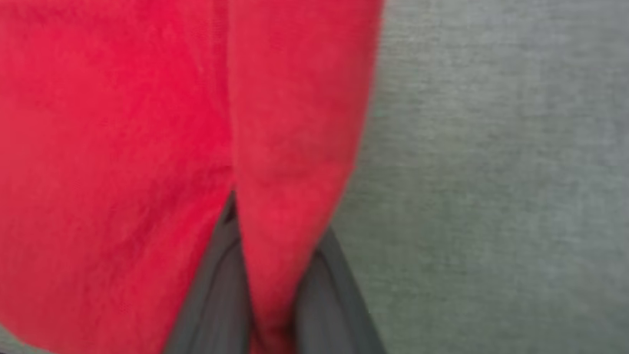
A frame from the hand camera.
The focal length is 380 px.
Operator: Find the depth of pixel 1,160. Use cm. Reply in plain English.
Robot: From the lens, pixel 1,160 is about 14.2cm away.
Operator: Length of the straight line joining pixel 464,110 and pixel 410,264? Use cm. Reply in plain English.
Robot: From pixel 464,110 to pixel 410,264 it is 5.7cm.
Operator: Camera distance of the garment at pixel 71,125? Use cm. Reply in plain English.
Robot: The garment at pixel 71,125 has a depth from the camera of 14.0cm.
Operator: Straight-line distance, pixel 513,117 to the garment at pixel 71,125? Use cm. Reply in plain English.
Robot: From pixel 513,117 to the garment at pixel 71,125 it is 16.6cm.
